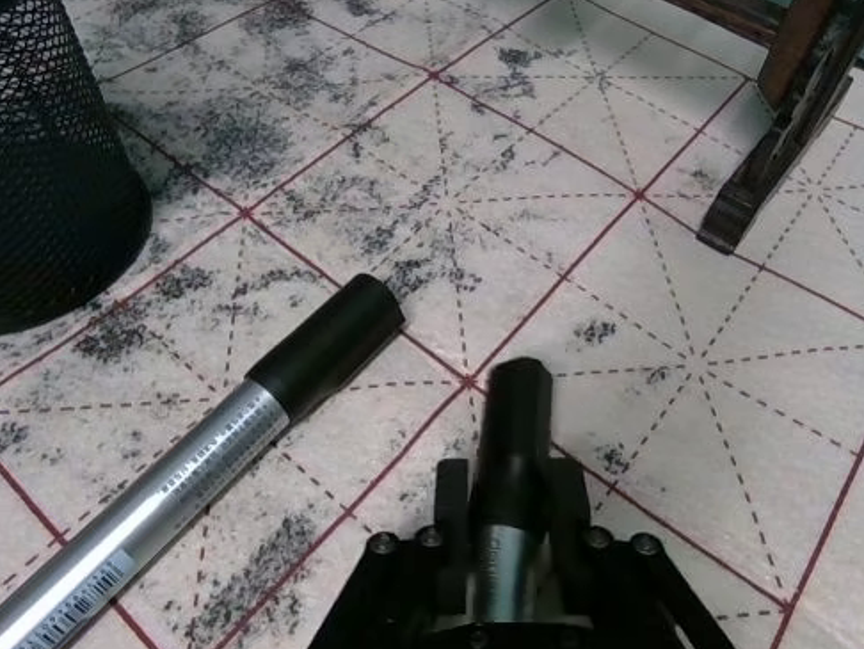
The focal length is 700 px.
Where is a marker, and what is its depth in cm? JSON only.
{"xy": [328, 349], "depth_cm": 19.7}
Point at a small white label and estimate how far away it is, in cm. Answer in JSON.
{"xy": [107, 580], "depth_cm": 16.1}
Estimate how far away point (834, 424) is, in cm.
20.5
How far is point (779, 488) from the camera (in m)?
0.192
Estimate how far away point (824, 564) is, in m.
0.179
